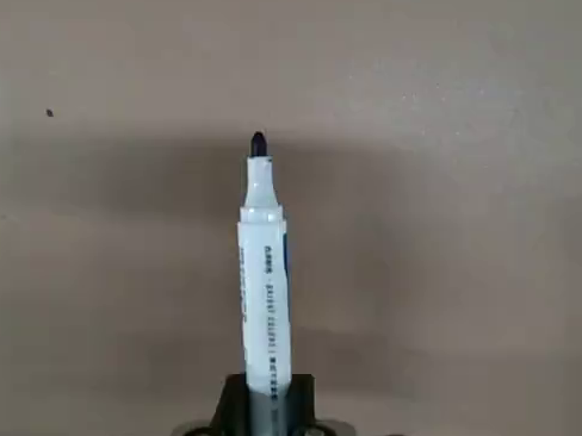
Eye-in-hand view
<question>What distance separates pixel (x=261, y=394) from pixel (x=218, y=98)? Answer in mm.</question>
<answer>around 112 mm</answer>
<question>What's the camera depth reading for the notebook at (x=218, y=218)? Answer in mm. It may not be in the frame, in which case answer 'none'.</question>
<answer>none</answer>
<question>Locate the blue-and-white marker with one point. It may not be in the frame, in which case answer 'none'.</question>
<answer>(x=266, y=279)</answer>
